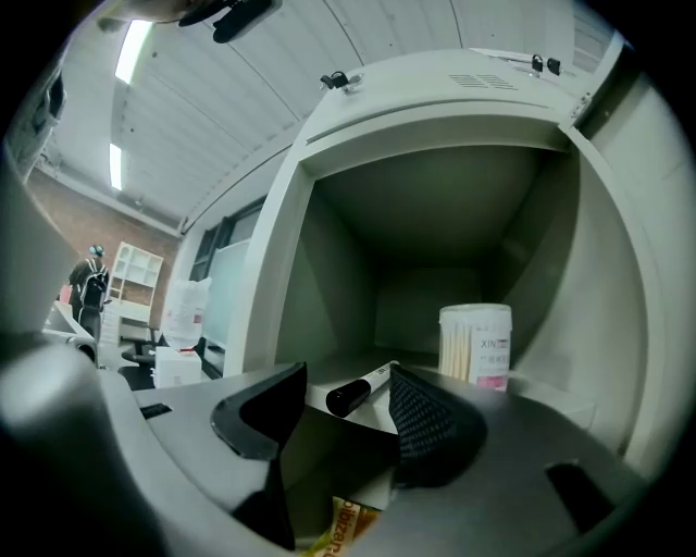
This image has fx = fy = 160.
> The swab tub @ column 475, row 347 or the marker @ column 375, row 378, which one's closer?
The swab tub is in front.
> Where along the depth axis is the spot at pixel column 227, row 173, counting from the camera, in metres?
Maybe 1.602 metres.
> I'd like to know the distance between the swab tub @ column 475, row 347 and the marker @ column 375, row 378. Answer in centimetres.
My estimate is 7.8 centimetres.
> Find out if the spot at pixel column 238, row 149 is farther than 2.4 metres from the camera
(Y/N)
N
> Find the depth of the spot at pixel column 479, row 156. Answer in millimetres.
Estimated at 117 millimetres.
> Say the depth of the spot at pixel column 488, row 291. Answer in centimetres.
Somewhere near 31.3 centimetres.
